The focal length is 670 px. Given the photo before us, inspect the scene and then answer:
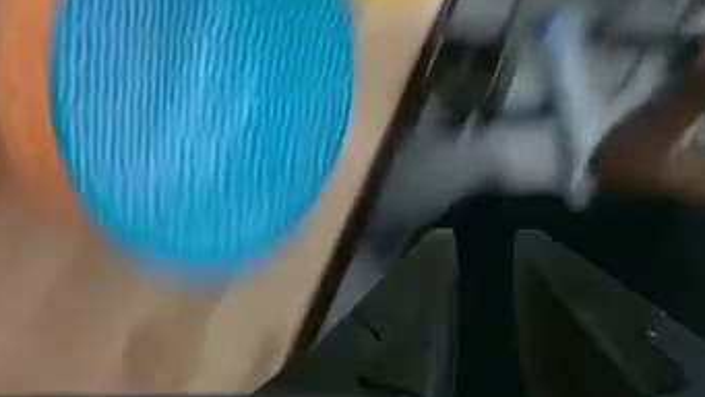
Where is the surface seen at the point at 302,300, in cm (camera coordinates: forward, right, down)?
(35.8, -2.4, 5.2)

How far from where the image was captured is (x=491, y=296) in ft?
2.14

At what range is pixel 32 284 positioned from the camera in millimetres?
232

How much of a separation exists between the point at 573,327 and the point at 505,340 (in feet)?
1.95

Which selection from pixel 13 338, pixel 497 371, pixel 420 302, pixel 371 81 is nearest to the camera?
pixel 420 302

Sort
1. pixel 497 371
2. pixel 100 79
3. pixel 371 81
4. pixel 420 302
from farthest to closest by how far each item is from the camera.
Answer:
pixel 497 371
pixel 371 81
pixel 100 79
pixel 420 302

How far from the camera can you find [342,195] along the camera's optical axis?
14.44 inches

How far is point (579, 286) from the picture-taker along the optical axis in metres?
0.08

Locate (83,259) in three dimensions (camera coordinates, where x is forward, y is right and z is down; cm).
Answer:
(24.6, -9.2, 2.1)

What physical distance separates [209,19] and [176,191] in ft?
0.19

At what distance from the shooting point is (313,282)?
0.36 m

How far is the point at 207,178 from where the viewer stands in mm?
230

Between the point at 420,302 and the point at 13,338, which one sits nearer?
the point at 420,302

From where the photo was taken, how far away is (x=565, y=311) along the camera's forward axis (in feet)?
0.25

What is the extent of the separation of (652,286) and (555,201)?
141mm

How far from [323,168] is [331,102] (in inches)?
0.95

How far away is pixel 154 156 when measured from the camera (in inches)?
8.71

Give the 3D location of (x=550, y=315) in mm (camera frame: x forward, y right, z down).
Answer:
(81, 24, 14)

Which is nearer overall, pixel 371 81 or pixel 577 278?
pixel 577 278

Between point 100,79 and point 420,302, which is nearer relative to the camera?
point 420,302

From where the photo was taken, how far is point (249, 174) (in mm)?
236

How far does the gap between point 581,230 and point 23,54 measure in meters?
0.54

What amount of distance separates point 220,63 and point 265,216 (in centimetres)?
5.6
